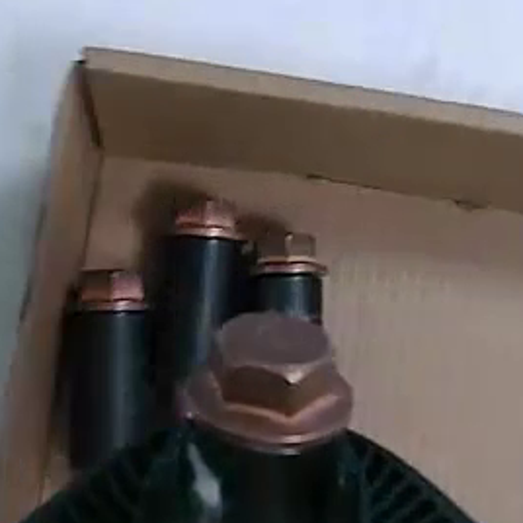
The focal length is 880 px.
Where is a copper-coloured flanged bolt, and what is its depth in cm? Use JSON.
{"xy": [272, 391], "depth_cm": 10.9}
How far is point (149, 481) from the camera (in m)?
0.112
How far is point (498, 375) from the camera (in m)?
0.222
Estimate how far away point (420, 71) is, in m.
0.230
